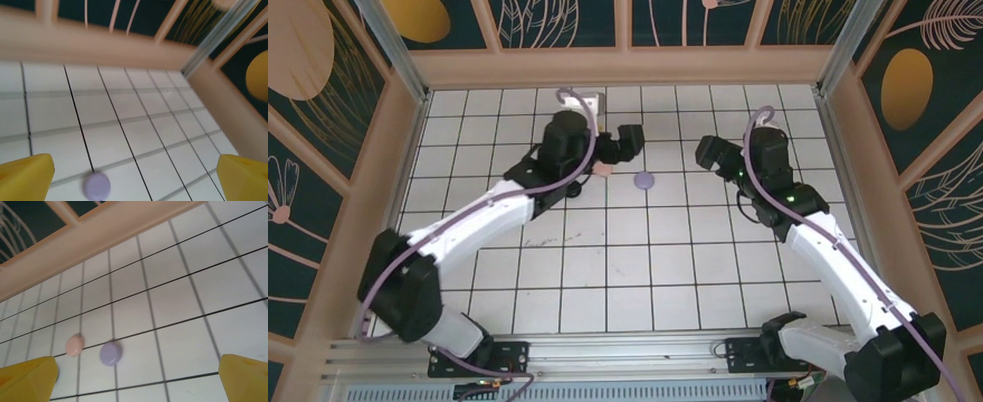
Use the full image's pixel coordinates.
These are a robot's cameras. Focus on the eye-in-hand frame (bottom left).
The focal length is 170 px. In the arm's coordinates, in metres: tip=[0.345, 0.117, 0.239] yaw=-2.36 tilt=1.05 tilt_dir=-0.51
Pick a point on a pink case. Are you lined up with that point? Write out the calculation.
Pink case: at (75, 344)
Going straight down, the gripper lands at: (197, 386)
Gap right in the picture ≈ -0.261 m
Gap up in the picture ≈ 0.099 m
Picture right, in the arm's axes = (cos(yaw), sin(yaw)) = (cos(-2.36), sin(-2.36)) = (-0.710, -0.704)
Picture up, in the arm's axes = (-sin(yaw), cos(yaw)) = (0.704, -0.710)
Move = gap right · picture right + gap up · picture up = -0.261 · (-0.710, -0.704) + 0.099 · (0.704, -0.710) = (0.255, 0.113) m
New position = tip + move = (0.345, 0.117) + (0.255, 0.113) = (0.600, 0.230) m
Length of the move = √(0.255² + 0.113²) = 0.279 m
Lined up (within 0.02 m)? 0.279 ≥ 0.02, so no
